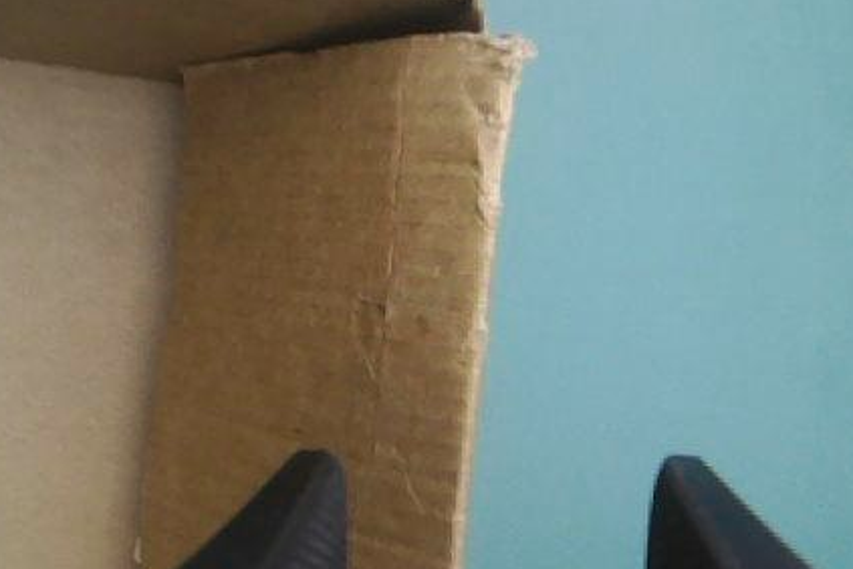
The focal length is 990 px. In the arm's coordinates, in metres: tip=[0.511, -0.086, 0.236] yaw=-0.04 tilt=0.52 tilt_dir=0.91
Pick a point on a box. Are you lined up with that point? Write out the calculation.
Box: at (174, 194)
Spot straight below the gripper: (382, 453)
Offset right in the image ≈ -0.036 m
Offset up in the image ≈ 0.056 m
Image right, in the arm's axes = (cos(yaw), sin(yaw)) = (cos(-0.04), sin(-0.04)) = (0.999, -0.040)
Image up, in the arm's axes = (-sin(yaw), cos(yaw)) = (0.040, 0.999)
Move = offset right · image right + offset up · image up = -0.036 · (0.999, -0.040) + 0.056 · (0.040, 0.999) = (-0.034, 0.057) m
Target = tip + move = (0.511, -0.086) + (-0.034, 0.057) = (0.477, -0.029) m
Distance to move = √((-0.034)² + 0.057²) = 0.066 m
Lined up (within 0.02 m)? 0.066 ≥ 0.02, so no
